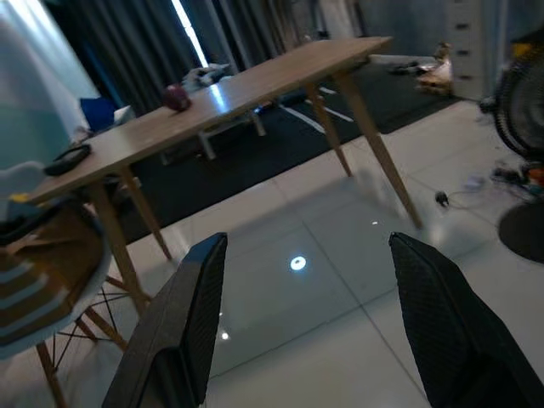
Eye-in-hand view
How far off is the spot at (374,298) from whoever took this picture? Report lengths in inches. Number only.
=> 41.6
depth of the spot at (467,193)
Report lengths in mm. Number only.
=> 1299
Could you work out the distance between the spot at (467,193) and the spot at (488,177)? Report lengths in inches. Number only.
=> 4.8
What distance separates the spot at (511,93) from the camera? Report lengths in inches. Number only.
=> 34.5
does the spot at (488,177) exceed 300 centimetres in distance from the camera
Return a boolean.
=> False
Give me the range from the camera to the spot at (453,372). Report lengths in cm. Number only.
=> 7.8
